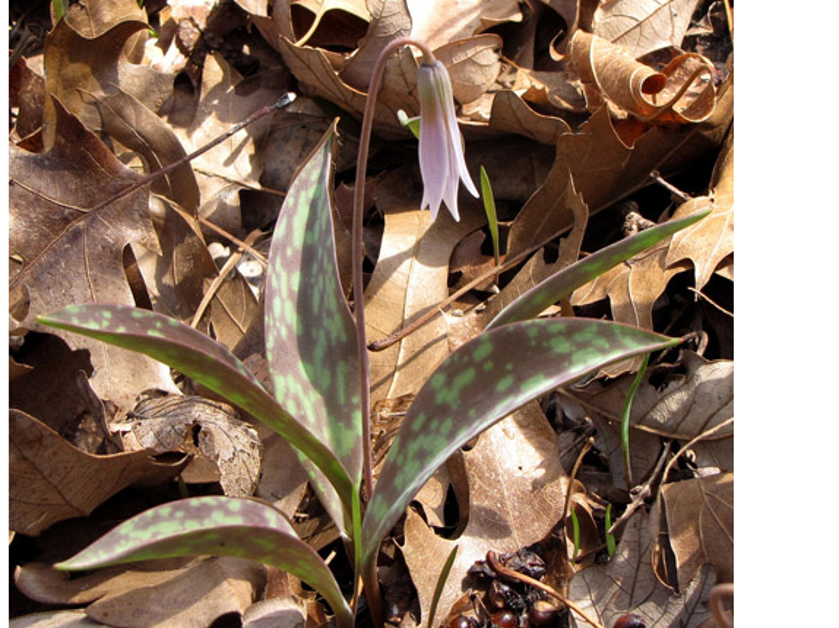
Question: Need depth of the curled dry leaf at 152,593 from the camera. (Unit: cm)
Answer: Looks like 28.4 cm.

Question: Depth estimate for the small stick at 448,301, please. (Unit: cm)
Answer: I'd estimate 34.5 cm.

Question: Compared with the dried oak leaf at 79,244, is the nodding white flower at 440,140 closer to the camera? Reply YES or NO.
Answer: YES

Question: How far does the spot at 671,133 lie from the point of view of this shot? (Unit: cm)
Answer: Somewhere near 35.9 cm.

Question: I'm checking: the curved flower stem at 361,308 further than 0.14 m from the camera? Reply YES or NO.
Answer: YES

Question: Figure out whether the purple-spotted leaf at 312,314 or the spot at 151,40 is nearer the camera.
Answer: The purple-spotted leaf at 312,314 is closest.

